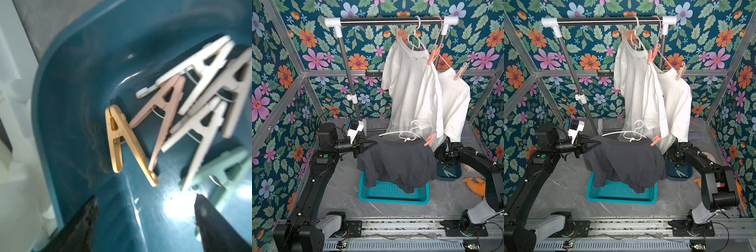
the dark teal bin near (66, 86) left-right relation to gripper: left
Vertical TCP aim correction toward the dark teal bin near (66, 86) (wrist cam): up
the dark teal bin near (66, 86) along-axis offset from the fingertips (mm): 38
